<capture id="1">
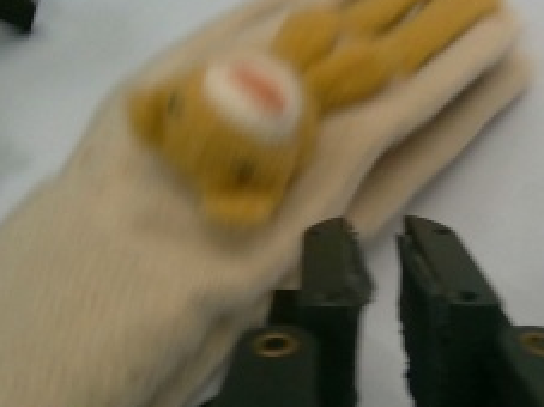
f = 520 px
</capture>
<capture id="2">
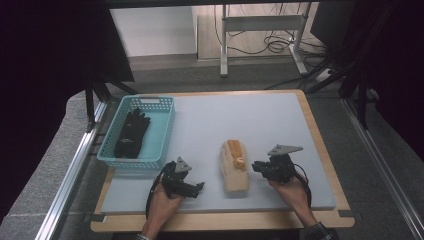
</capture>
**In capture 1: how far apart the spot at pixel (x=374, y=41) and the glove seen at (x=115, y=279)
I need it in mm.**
106 mm

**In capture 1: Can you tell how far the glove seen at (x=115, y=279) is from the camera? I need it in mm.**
151 mm

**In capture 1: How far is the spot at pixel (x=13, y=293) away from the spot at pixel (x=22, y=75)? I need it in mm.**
139 mm

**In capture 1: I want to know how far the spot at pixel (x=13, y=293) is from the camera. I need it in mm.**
161 mm

